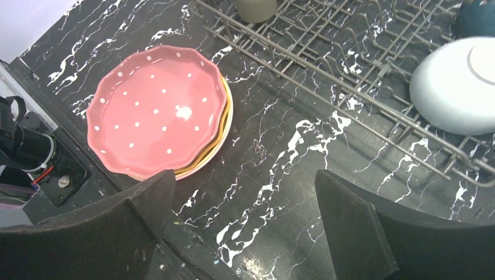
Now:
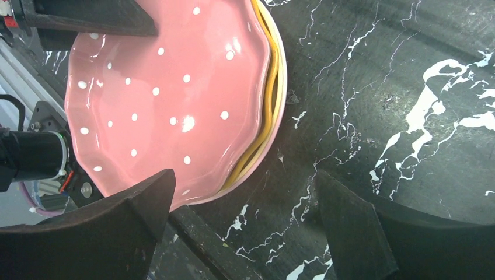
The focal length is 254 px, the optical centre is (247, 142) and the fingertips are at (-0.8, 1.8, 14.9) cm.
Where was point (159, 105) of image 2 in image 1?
[156, 119]
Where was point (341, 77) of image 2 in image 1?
[259, 122]
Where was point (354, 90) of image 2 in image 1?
[265, 129]
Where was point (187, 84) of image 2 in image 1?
[177, 110]
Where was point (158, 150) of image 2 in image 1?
[150, 145]
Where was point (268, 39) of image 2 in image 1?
[226, 95]
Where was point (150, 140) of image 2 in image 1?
[146, 138]
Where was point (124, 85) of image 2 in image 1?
[133, 105]
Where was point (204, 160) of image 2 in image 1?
[180, 151]
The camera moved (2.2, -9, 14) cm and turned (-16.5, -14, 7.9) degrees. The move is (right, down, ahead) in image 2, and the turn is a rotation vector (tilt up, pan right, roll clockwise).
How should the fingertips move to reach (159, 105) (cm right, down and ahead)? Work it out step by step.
Match in image 1: (156, 119)
Lens distortion: small
Corrected for the turn = (156, 119) rotated by (16.5, 14, -7.9) degrees = (211, 54)
Parallax in x = 211 − 159 = 52 px
Pixels from centre = 211 − 247 = -36 px
Depth = (focal length × move right − pixels from centre × move ahead) / parallax = (254 × 2.2 − (-36) × 14) / 52 = (558.8 − (-504)) / 52 = 1062.8 / 52 = 20.4 cm
Right of the camera = (x − centre x) × depth / focal length = (159 − 247) × 20.4 / 254 = -7.1 cm
Down from the camera = (y − centre y) × depth / focal length = (105 − 142) × 20.4 / 254 = -3.0 cm
From the fingertips = (right, down, depth) − fingertips = (-7.1, -3.0, 20.4) − (-0.8, 1.8, 14.9) = (-6.3, -4.8, 5.5) cm
Between the fingers? no
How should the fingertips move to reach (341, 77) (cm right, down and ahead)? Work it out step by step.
Match in image 1: (259, 122)
Lens distortion: small
Corrected for the turn = (259, 122) rotated by (16.5, 14, -7.9) degrees = (318, 35)
Parallax in y = 35 − 77 = -42 px
Pixels from centre = 35 − 142 = -107 px
Depth = (focal length × move down − pixels from centre × move ahead) / parallax = (254 × (-9) − (-107) × 14) / (-42) = (-2286 − (-1498)) / (-42) = -788 / (-42) = 18.8 cm
Right of the camera = (x − centre x) × depth / focal length = (341 − 247) × 18.8 / 254 = 7.0 cm
Down from the camera = (y − centre y) × depth / focal length = (77 − 142) × 18.8 / 254 = -4.8 cm
From the fingertips = (right, down, depth) − fingertips = (7.0, -4.8, 18.8) − (-0.8, 1.8, 14.9) = (7.8, -6.6, 3.9) cm
Between the fingers? no
